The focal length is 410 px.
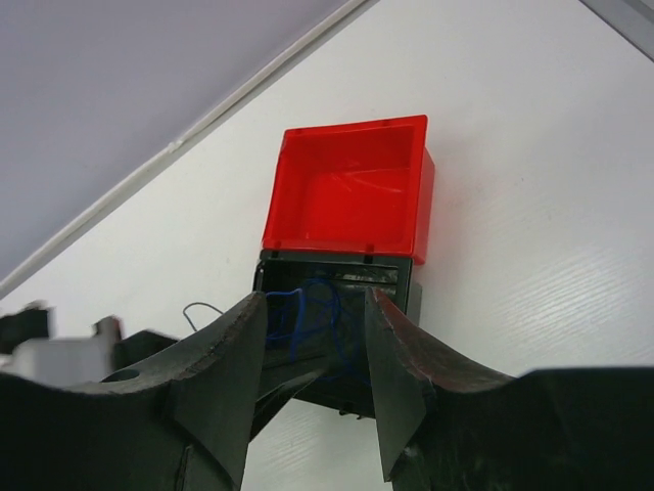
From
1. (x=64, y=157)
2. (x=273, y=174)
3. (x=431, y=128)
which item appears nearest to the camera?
(x=431, y=128)

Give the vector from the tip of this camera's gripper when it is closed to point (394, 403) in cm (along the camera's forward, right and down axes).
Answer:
(-7.3, 1.8, 1.0)

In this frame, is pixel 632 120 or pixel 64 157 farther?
pixel 64 157

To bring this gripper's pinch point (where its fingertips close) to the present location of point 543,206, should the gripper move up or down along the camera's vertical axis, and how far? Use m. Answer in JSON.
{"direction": "up", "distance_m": 0.056}

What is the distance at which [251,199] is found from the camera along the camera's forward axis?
0.496 m

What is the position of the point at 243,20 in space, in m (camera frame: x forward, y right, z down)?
(0.497, -0.106, -0.282)

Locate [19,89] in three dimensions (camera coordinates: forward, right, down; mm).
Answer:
(459, -355, -182)

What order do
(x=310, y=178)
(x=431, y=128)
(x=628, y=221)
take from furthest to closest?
(x=310, y=178) → (x=431, y=128) → (x=628, y=221)

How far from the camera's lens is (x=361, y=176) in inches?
17.08

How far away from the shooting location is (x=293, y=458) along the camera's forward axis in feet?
1.257

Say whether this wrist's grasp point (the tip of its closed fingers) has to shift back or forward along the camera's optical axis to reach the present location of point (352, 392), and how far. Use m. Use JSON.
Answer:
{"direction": "forward", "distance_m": 0.165}

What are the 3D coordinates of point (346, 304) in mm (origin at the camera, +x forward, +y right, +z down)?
(394, 17, 54)

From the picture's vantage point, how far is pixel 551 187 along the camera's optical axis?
35.0 centimetres

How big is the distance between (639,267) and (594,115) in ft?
0.456

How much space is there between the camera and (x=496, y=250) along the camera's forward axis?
14.00 inches

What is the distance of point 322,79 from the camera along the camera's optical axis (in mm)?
501

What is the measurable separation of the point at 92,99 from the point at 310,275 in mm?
365

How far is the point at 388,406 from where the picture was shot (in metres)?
0.082

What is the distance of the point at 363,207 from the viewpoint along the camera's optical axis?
1.389 ft

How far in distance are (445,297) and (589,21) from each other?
0.293 metres

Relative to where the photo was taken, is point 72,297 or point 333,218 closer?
point 333,218

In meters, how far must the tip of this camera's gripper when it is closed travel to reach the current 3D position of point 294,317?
0.272

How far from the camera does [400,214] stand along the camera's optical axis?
40.2 centimetres

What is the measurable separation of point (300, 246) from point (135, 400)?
12.56 inches

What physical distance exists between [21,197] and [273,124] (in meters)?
0.398

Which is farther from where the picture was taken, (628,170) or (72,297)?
(72,297)
